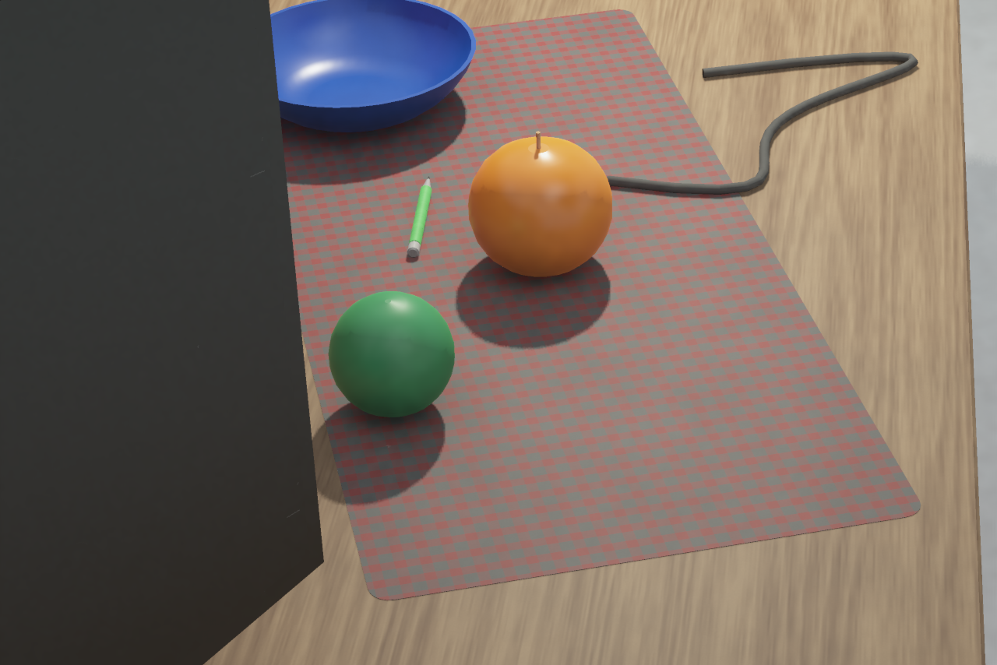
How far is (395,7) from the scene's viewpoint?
1.613 metres

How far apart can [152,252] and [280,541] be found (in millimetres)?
174

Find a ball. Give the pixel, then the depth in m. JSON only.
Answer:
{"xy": [391, 354], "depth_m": 1.234}

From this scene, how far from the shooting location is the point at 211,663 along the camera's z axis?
3.668 feet

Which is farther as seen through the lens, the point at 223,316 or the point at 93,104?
the point at 223,316

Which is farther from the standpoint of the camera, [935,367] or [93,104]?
[935,367]

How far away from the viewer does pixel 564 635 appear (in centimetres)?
112.6

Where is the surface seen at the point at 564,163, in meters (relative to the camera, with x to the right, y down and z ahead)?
(0.037, -0.095, 1.350)

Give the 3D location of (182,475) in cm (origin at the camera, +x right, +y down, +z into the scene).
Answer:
(-12.2, 5.5, 92.4)

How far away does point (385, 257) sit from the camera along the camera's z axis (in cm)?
141.3

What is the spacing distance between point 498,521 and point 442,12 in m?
0.501

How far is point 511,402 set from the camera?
1285mm

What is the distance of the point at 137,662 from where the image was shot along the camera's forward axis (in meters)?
0.936

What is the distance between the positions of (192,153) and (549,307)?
0.514 meters

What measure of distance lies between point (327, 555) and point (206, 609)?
221 mm

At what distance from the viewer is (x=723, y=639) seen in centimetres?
111.9

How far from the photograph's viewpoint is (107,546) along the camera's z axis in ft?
2.946

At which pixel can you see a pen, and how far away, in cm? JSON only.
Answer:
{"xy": [420, 219], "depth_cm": 143.4}

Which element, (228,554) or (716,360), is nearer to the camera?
(228,554)
